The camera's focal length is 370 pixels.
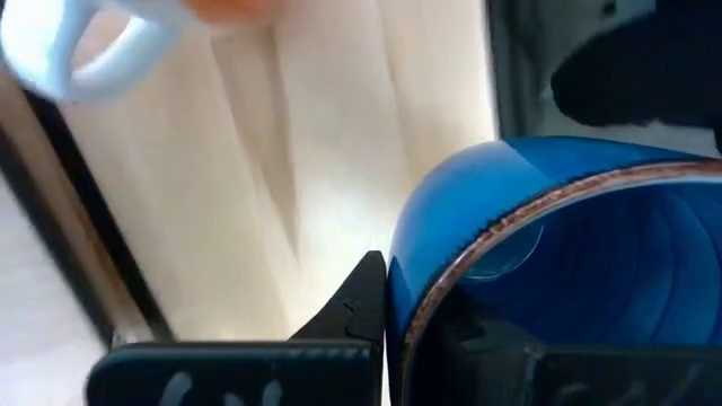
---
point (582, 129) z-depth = 19.6cm.
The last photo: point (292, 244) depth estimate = 19.8cm.
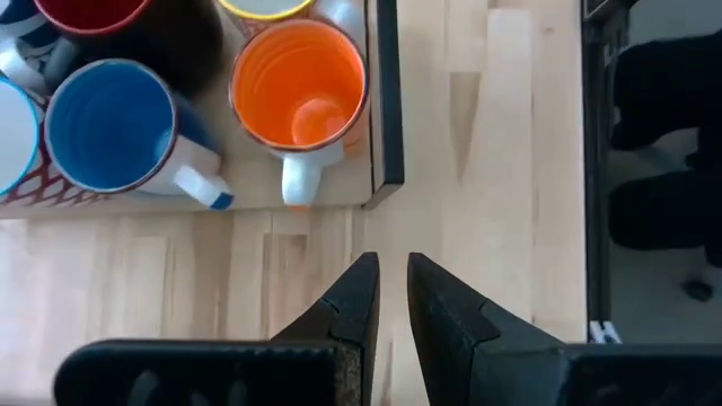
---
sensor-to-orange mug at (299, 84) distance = 29.0cm.
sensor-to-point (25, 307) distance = 36.6cm.
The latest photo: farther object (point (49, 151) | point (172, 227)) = Point (172, 227).
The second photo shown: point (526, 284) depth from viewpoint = 35.1cm.
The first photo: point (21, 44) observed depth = 8.7cm.
